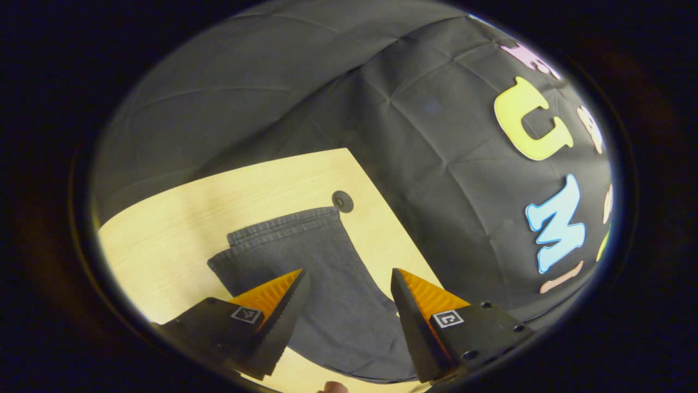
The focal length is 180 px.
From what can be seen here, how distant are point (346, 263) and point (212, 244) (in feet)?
0.753

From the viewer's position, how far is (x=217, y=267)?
168 mm

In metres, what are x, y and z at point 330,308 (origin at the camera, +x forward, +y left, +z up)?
(0.227, 0.030, -0.195)

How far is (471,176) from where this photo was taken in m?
0.471

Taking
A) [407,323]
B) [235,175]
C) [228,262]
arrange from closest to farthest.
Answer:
[407,323]
[228,262]
[235,175]

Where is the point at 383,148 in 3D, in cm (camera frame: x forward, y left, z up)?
(64.9, -13.3, 23.0)

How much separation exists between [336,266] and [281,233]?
0.114 m

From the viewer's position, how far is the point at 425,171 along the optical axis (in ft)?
1.875

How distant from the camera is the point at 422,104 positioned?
19.53 inches

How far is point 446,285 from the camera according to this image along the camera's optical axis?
609mm

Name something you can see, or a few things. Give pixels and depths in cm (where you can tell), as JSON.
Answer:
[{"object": "pale wooden table", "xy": [179, 218]}, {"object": "jeans", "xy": [321, 283], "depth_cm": 24.8}, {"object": "small dark round fitting", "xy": [343, 201], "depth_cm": 37.8}, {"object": "cuffs", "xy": [284, 227], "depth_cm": 26.8}]

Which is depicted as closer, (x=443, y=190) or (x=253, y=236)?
(x=253, y=236)

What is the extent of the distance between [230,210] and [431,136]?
2.015ft

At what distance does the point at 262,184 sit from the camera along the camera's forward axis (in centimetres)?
28.5

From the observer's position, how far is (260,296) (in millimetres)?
82

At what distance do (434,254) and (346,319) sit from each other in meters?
0.534

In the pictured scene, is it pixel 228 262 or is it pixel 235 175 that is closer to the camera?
pixel 228 262

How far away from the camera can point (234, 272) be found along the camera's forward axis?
0.180m
